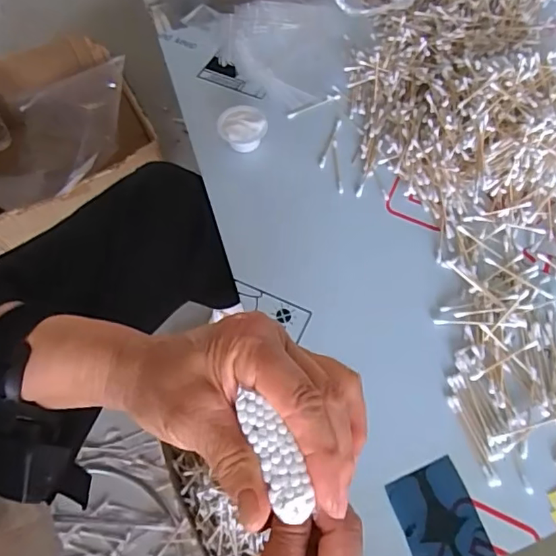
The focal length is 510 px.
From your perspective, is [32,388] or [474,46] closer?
[32,388]

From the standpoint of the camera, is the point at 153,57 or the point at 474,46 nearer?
the point at 474,46

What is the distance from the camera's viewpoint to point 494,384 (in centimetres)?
44.8

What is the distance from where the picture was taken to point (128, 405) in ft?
0.89

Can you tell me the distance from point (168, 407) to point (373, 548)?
251 mm

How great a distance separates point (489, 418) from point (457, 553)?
4.06 inches

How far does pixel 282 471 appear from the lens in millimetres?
235

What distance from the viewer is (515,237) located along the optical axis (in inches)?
19.90

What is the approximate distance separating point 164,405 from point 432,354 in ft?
0.96

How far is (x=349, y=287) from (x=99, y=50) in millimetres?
901

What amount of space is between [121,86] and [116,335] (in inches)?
36.01

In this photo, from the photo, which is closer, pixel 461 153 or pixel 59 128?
pixel 461 153

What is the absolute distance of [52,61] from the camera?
112.1 centimetres

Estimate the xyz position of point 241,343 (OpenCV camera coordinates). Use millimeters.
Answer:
(-16, 29, 247)

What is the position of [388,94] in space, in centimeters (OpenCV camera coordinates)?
(13.3, -21.8, 57.4)

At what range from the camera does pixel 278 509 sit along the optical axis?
9.09 inches

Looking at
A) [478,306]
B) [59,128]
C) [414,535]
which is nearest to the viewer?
[414,535]

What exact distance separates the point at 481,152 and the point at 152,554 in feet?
2.39

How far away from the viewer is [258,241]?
56.0 centimetres

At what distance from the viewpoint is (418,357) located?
47.3cm

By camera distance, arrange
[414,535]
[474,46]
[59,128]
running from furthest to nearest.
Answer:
[59,128]
[474,46]
[414,535]

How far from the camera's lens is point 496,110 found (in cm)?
51.2

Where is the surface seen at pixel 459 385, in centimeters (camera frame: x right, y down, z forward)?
(16.0, 9.1, 45.3)
